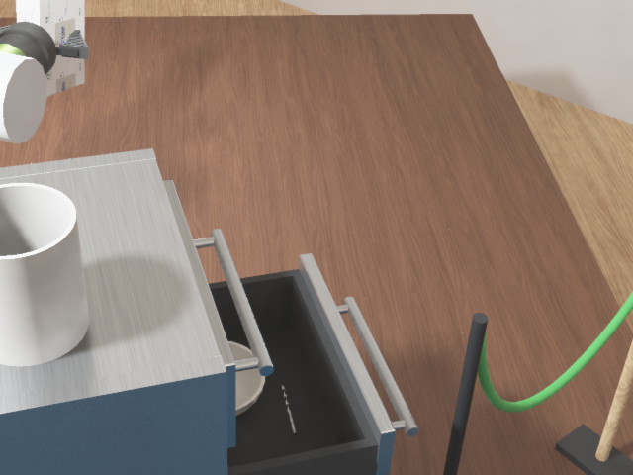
Tell me the distance from the camera to point (x=555, y=262).
1. 1.64 m
2. 3.07 m
1.
What is the depth value of point (x=181, y=427)?
1. 0.70 m
2. 0.17 m
3. 0.08 m
4. 0.34 m
1.
At what distance from the camera does point (x=218, y=53) appear?
1. 0.83 m
2. 2.12 m
3. 1.33 m
2.
In this photo, does point (x=387, y=466) lie less than 0.3 m from the point the shot was taken from?
1. Yes
2. No
2.
Can you tell how far point (x=490, y=416) is from the camera?
1. 1.38 m
2. 0.74 m
3. 2.57 m
1.
What's the camera's distance to point (x=607, y=369)?
1. 2.77 m
2. 1.45 m
2.
Less than 0.9 m between the lens and point (x=598, y=455)?
1. Yes
2. No
2.
